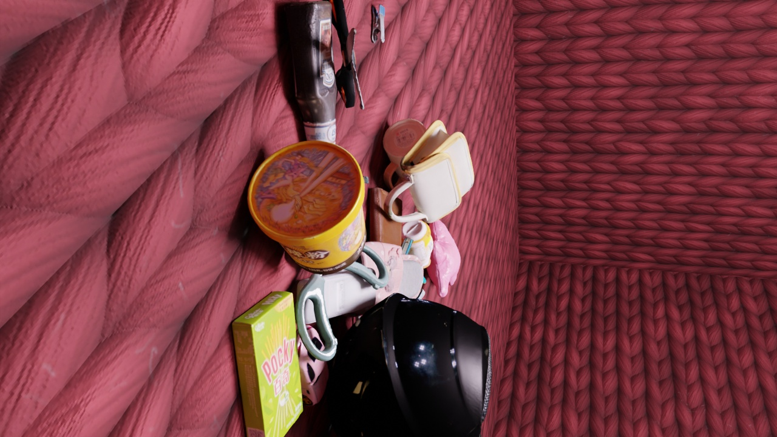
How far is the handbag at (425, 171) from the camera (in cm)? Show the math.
Edges: (460, 132), (401, 222)
Actual span across the line of sight ≈ 18.2 cm
Apparent span = √((460 − 401)² + (222 − 132)²) = 108 px
Focal length ≈ 560 px
Depth = focal length × actual span / apparent span = 560 × 18.2 / 108 = 94.4 cm
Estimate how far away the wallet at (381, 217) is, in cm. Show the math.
Edges: (381, 188), (381, 242)
Actual span across the line of sight ≈ 9.3 cm
Apparent span = 242 − 188 = 54 px
Depth = focal length × actual span / apparent span = 560 × 9.3 / 54 = 96.4 cm
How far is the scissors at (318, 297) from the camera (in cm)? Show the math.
Edges: (374, 250), (304, 346)
Actual span across the line of sight ≈ 14.9 cm
Apparent span = √((374 − 304)² + (346 − 250)²) = 119 px
Depth = focal length × actual span / apparent span = 560 × 14.9 / 119 = 70.1 cm
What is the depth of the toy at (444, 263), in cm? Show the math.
Edges: (444, 224), (440, 297)
Actual span across the line of sight ≈ 16.8 cm
Apparent span = √((444 − 440)² + (297 − 224)²) = 73 px
Depth = focal length × actual span / apparent span = 560 × 16.8 / 73 = 128.9 cm
